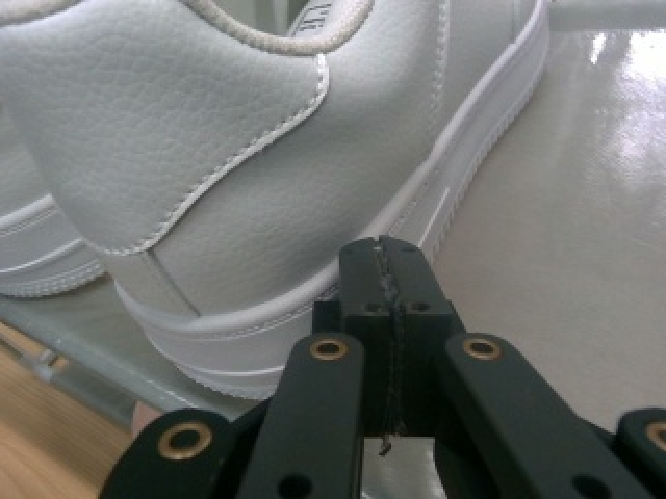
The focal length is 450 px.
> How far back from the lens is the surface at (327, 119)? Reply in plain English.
Roughly 9.4 centimeters from the viewpoint.
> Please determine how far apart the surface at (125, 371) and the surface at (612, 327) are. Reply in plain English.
That's roughly 14.2 centimeters.
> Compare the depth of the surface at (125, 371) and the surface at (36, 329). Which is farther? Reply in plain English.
The surface at (36, 329) is the more distant one.
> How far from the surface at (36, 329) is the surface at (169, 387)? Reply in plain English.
roughly 7.4 centimeters
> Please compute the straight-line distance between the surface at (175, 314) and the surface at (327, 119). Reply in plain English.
About 6.1 centimeters apart.
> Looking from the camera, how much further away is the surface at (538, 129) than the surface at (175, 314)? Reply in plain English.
Roughly 7.2 centimeters.
